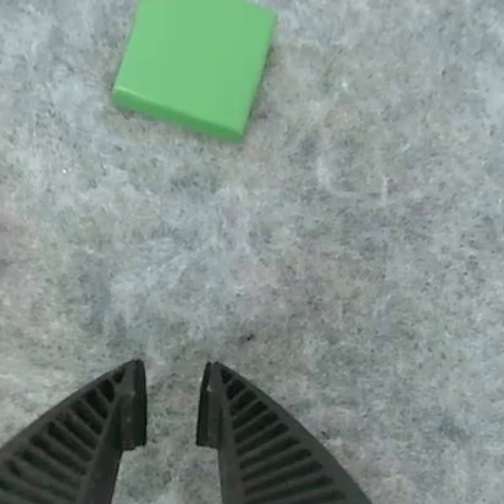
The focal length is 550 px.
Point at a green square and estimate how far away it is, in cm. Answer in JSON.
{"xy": [197, 60], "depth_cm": 14.3}
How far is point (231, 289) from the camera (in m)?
0.150
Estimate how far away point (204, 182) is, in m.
0.152
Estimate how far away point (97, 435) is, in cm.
10.3
